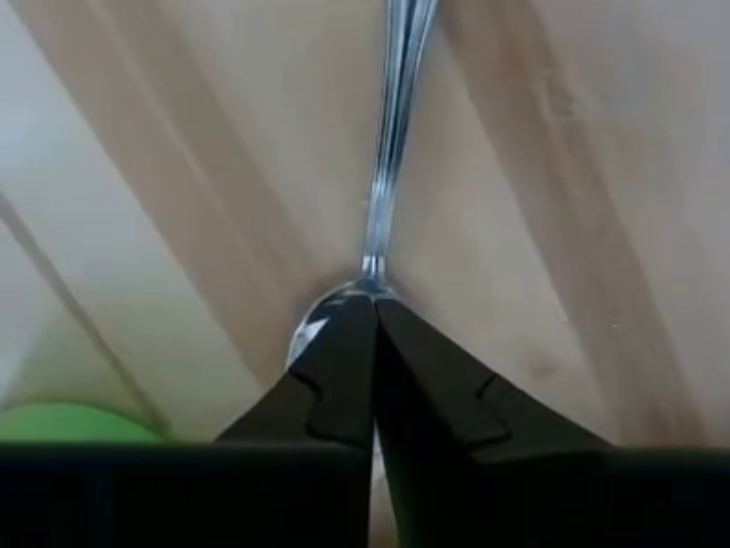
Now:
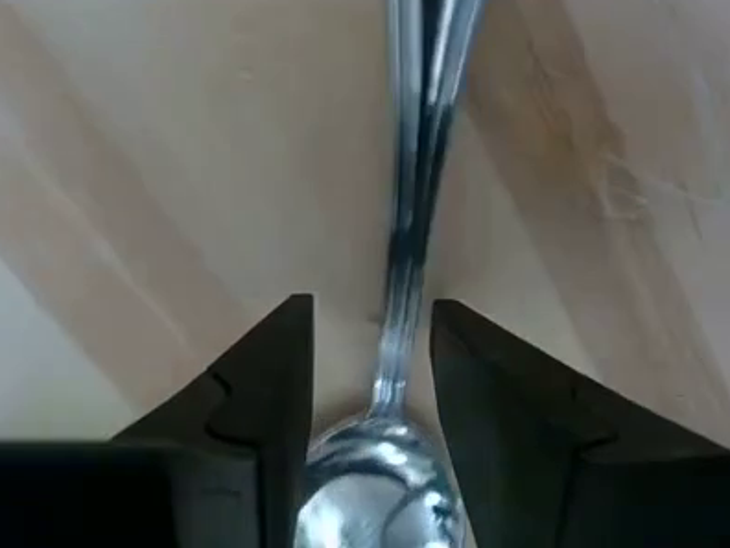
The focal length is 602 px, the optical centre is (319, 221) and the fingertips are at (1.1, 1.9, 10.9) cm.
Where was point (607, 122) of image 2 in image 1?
[546, 44]
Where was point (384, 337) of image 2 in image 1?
[373, 217]
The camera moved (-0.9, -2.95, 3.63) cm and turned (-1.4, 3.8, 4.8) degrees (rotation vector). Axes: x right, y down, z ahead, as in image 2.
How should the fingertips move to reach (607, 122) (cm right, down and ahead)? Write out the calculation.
Same point in image 1: (546, 44)
Lens distortion: small
Corrected for the turn = (546, 44) rotated by (1.4, -3.8, -4.8) degrees = (487, 15)
Shift in x = 487 - 607 = -120 px
Pixels from centre = 487 - 319 = 168 px
Depth = (focal length * move right - pixels from centre * move ahead) / shift = (602 * (-0.9) - 168 * 3.63) / (-120) = (-541.8 - 609.84) / (-120) = -1151.64 / (-120) = 9.6 cm
Right of the camera = (x - centre x) * depth / focal length = (607 - 319) * 9.6 / 602 = 4.6 cm
Down from the camera = (y - centre y) * depth / focal length = (122 - 221) * 9.6 / 602 = -1.6 cm
Offset = (right, down, depth) - fingertips = (4.6, -1.6, 9.6) - (1.1, 1.9, 10.9) = (3.5, -3.5, -1.3) cm
If I closed now, would that point be between the fingertips? no
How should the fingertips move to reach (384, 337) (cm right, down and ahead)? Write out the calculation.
Same point in image 1: (373, 217)
Lens distortion: small
Corrected for the turn = (373, 217) rotated by (1.4, -3.8, -4.8) degrees = (332, 200)
Shift in y = 200 - 337 = -137 px
Pixels from centre = 200 - 221 = -21 px
Depth = (focal length * move down - pixels from centre * move ahead) / shift = (602 * (-2.95) - (-21) * 3.63) / (-137) = (-1775.9 - (-76.23)) / (-137) = -1699.67 / (-137) = 12.4 cm
Right of the camera = (x - centre x) * depth / focal length = (384 - 319) * 12.4 / 602 = 1.3 cm
Down from the camera = (y - centre y) * depth / focal length = (337 - 221) * 12.4 / 602 = 2.4 cm
Offset = (right, down, depth) - fingertips = (1.3, 2.4, 12.4) - (1.1, 1.9, 10.9) = (0.2, 0.5, 1.5) cm
If I closed now, would that point be between the fingertips? maybe
